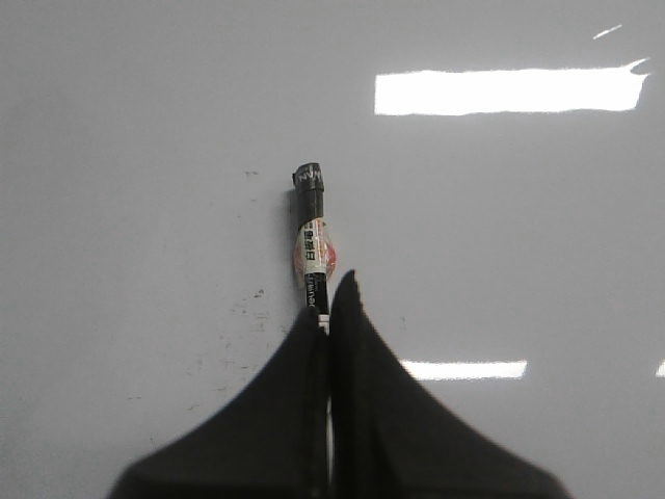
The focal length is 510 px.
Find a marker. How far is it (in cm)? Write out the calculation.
Location: (315, 257)
Opposite edges: (295, 248), (332, 247)
Size in the image = sqrt((332 - 295)**2 + (248 - 247)**2) = 37 px
Real size ~ 2.6 cm
Distance from the camera = focal length * real size / size in the image = 510 * 2.6 / 37 = 35.8 cm
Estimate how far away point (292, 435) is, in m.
0.068
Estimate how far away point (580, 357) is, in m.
0.350
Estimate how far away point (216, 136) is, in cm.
39.4
